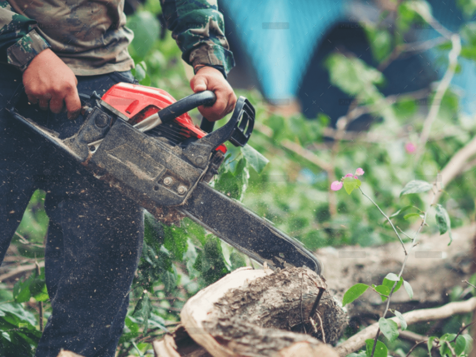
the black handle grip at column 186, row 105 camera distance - 107.2 centimetres
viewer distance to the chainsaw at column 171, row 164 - 107.9 centimetres
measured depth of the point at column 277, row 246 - 111.3 centimetres
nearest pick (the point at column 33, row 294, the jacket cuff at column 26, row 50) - the jacket cuff at column 26, row 50
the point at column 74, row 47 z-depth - 114.9 centimetres
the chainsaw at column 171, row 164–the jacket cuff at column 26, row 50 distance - 41.2 centimetres
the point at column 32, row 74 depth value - 102.0 centimetres
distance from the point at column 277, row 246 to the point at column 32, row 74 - 69.8 centimetres
